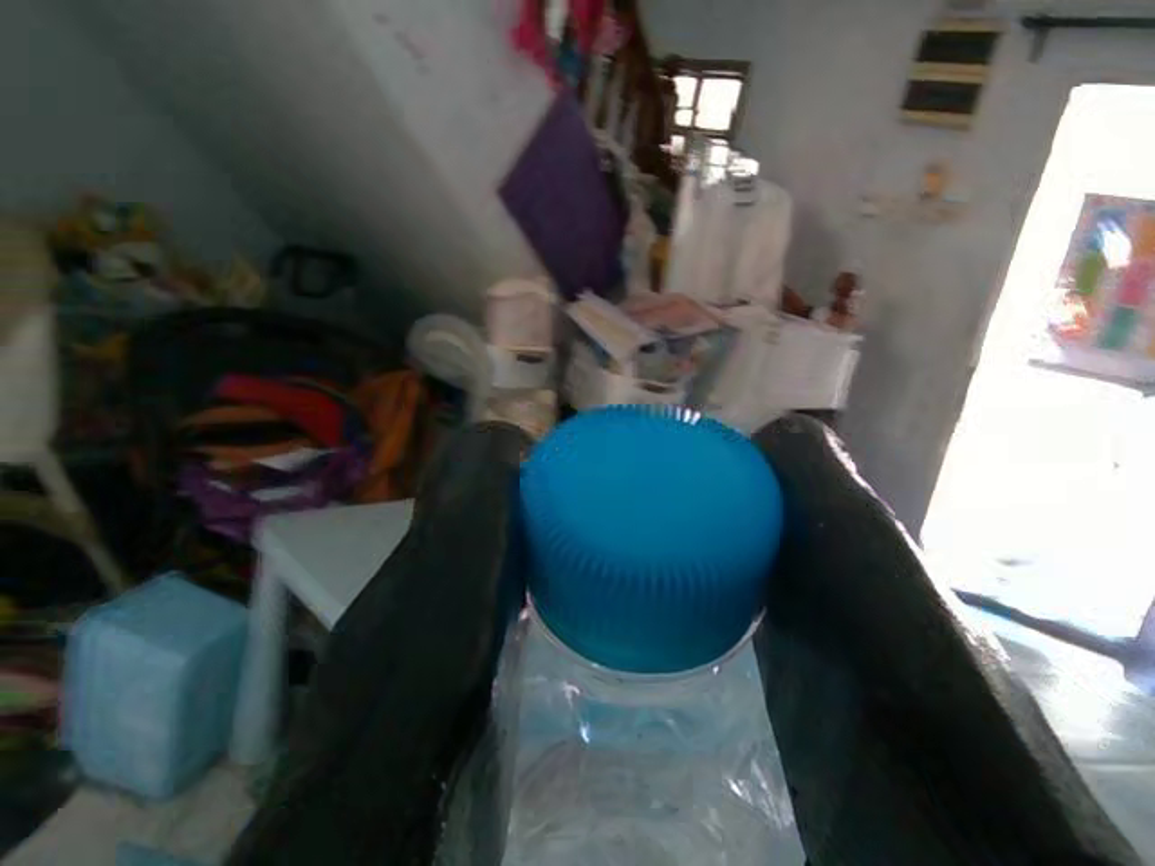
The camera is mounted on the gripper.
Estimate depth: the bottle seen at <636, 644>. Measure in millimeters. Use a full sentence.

Relative to the camera, the bottle seen at <636, 644> sits at a depth of 74 mm.

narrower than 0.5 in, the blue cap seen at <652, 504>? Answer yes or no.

No.

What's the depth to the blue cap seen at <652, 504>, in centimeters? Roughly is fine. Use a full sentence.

The distance from the camera to the blue cap seen at <652, 504> is 7 cm.

